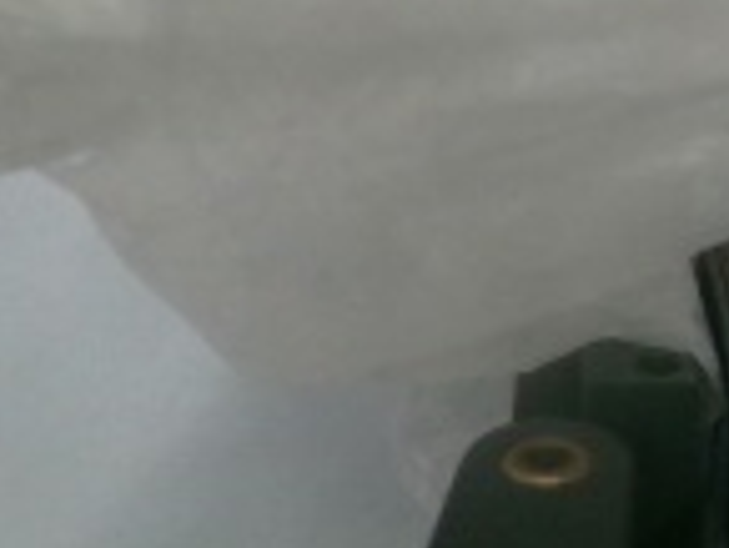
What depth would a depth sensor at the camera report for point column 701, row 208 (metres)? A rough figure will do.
Roughly 0.10 m.
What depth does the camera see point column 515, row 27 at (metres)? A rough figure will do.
Maybe 0.13 m.
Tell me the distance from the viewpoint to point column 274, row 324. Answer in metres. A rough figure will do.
Around 0.11 m.
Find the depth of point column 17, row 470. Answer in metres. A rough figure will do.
Around 0.13 m.
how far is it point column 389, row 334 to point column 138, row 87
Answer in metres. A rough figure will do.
Approximately 0.05 m.
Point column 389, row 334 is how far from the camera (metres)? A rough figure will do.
I'd say 0.11 m.
